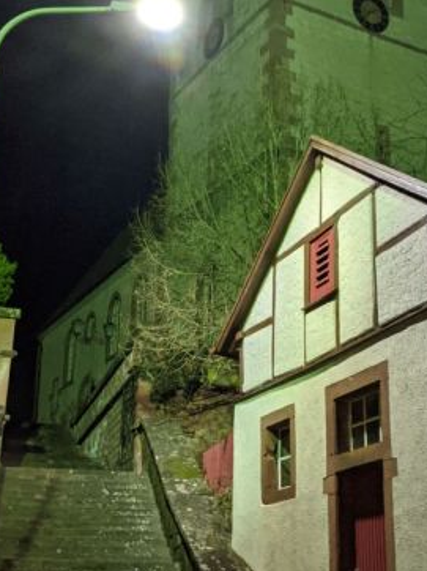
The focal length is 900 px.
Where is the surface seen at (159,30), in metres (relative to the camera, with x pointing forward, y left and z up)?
(10.30, 0.60, 2.88)

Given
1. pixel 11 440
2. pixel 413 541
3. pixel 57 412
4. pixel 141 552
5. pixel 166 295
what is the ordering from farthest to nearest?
pixel 57 412, pixel 11 440, pixel 166 295, pixel 141 552, pixel 413 541

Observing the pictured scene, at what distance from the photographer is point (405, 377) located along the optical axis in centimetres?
976

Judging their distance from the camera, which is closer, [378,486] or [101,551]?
[378,486]

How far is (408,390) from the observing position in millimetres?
9655

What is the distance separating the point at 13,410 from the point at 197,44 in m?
19.1

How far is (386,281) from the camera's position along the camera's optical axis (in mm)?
10551

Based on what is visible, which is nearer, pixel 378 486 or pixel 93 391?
pixel 378 486

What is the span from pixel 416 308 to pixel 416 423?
4.06 feet

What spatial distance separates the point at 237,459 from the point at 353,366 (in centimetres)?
327

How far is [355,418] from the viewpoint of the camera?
10.9m

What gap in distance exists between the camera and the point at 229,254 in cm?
1923

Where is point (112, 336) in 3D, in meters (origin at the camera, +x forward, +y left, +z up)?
(29.50, 3.28, -1.67)

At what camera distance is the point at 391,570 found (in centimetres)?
939

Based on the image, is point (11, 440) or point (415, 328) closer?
point (415, 328)

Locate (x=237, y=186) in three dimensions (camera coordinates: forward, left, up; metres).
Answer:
(20.68, -0.54, 2.25)

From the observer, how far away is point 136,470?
1824 centimetres

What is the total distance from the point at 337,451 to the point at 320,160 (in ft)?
14.0

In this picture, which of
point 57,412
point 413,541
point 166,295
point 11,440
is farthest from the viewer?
point 57,412

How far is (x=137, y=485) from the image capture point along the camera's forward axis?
15830 millimetres

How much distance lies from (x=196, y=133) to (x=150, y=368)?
1217cm

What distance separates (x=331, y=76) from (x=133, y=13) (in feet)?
56.3

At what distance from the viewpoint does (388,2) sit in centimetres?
2968
